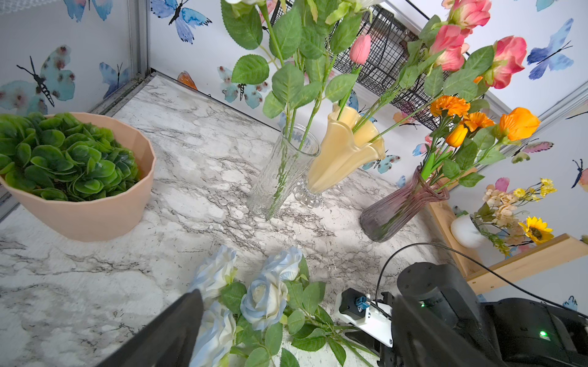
**Question:** What is the current distance between the fingertips and the broad green leaf at pixel [252, 69]? Roughly is fine.
**Answer:** My estimate: 10 inches.

**Question:** How should I move, left or right, to get my gripper in line with the pink tulip at pixel [360, 49]?
**Answer:** Right, no doubt.

**Question:** Is the tan pot at pixel [101, 219] leftwards compared to the claw? (yes/no)
**Answer:** yes

**Question:** On the wrist camera, does the arm need to shift up or down to be pointed dead at the pink tulip at pixel [360, 49]?
**Answer:** Up from the camera's view.

